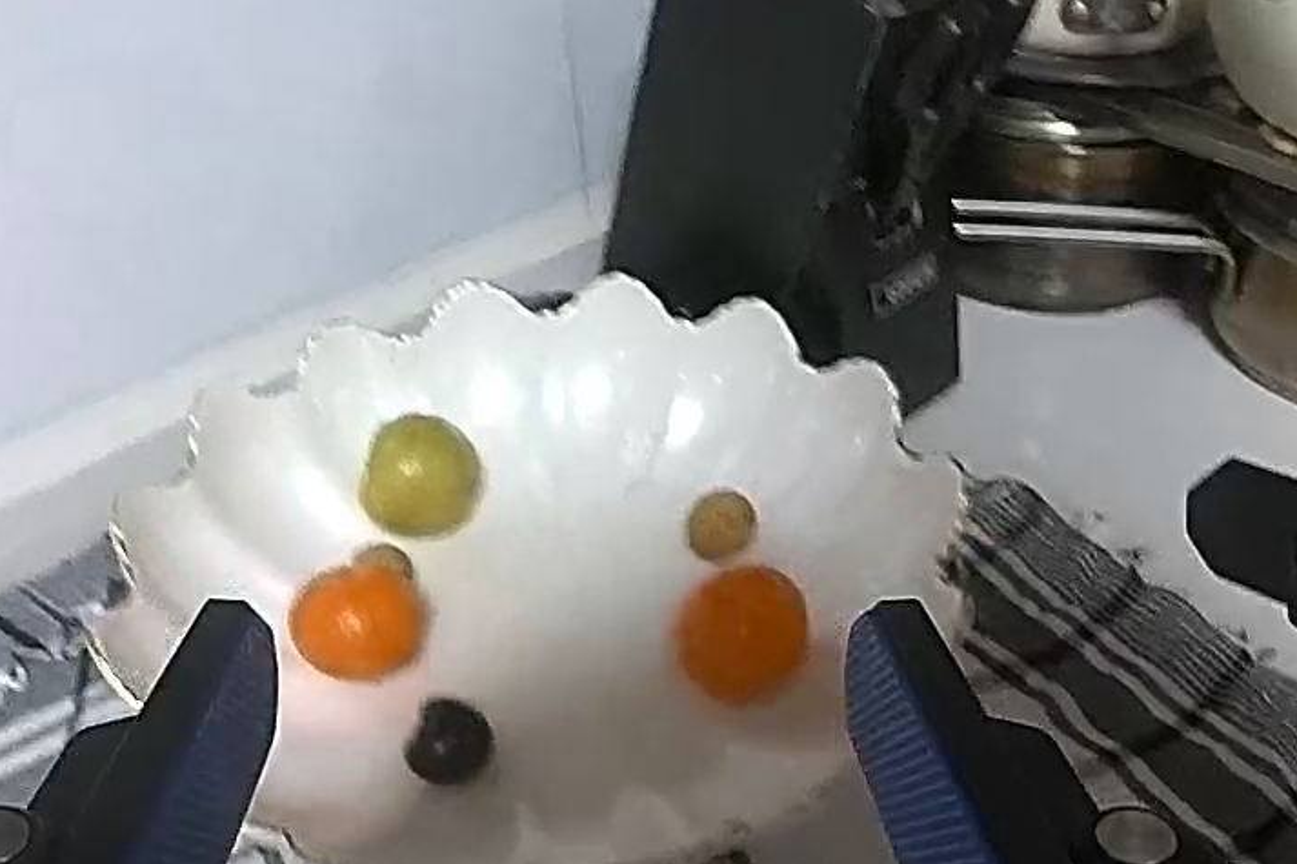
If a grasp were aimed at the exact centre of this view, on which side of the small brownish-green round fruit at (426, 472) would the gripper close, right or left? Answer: right
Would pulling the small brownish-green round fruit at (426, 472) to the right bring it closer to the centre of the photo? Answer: yes
